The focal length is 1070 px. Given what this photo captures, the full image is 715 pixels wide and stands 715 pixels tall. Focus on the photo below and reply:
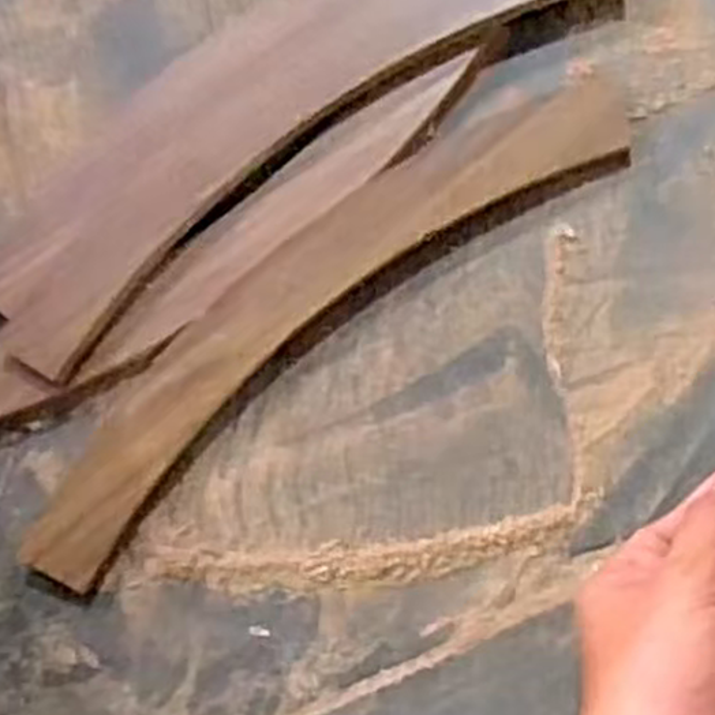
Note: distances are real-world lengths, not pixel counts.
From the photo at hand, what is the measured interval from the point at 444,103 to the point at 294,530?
27.4cm

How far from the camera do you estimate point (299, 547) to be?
2.101 ft

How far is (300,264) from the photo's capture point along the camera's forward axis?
0.67 metres

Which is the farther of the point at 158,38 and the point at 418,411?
the point at 158,38

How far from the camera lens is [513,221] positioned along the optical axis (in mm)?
656

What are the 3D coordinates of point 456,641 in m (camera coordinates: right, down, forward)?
(0.057, 0.165, 0.607)

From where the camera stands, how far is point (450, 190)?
0.66 meters

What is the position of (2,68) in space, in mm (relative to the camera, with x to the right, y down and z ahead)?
(-230, -185, 759)

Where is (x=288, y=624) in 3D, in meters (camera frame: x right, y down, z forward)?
(-0.041, 0.158, 0.630)

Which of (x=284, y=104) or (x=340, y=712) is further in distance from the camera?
(x=284, y=104)

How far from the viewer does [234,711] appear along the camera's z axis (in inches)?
24.61

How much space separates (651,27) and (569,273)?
16.2 cm

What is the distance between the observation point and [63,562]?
2.187ft

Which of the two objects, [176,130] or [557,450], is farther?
[176,130]

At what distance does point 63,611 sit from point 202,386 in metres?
0.16

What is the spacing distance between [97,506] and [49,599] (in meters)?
0.06

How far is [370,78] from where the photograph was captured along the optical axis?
676 millimetres

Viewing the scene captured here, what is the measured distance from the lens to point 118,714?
640 mm

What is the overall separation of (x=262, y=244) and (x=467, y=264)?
0.408 feet

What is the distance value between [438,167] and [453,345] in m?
0.11

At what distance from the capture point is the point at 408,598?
61.4 centimetres
